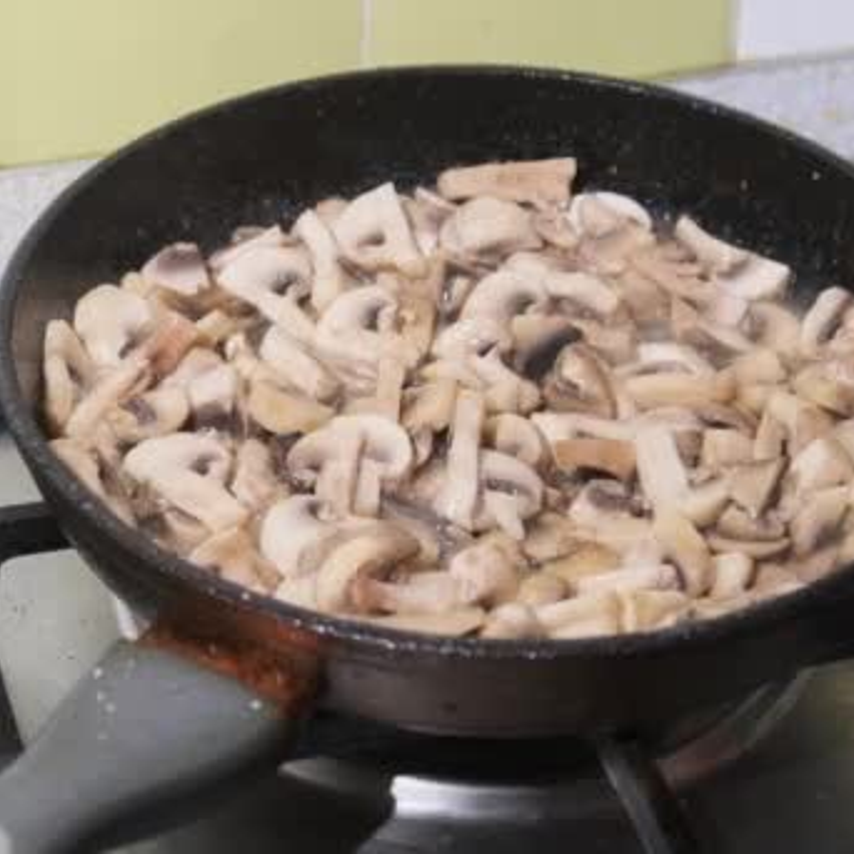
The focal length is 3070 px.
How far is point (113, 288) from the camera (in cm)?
93.8
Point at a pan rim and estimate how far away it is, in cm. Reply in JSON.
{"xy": [508, 650], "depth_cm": 75.6}
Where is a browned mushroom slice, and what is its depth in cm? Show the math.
Location: (513, 181)
Edges: (435, 183), (570, 181)
Size in pixels = √((570 - 435)² + (183 - 181)²) = 135 px
Real size ≈ 4.3 cm
Depth = focal length · real size / size in pixels = 3070 · 4.3 / 135 = 97.8 cm
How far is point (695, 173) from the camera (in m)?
0.973
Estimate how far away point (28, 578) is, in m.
0.928
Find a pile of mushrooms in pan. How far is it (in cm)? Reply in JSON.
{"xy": [493, 413], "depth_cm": 89.9}
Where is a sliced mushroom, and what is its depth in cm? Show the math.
Location: (463, 460)
Edges: (455, 523), (470, 390)
Size in pixels = √((470 - 455)² + (523 - 390)²) = 134 px
Real size ≈ 3.8 cm
Depth = focal length · real size / size in pixels = 3070 · 3.8 / 134 = 87.1 cm
